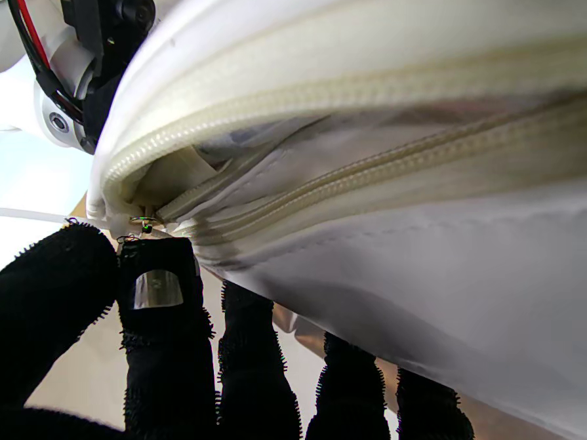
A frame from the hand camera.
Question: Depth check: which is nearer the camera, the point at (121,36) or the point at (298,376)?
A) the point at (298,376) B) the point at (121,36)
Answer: B

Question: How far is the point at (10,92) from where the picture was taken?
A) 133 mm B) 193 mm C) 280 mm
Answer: B

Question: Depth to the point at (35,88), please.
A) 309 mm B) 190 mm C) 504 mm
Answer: B

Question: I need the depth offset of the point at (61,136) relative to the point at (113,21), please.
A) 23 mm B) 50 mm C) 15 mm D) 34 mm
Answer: D

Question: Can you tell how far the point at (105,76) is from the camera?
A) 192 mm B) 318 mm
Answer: A

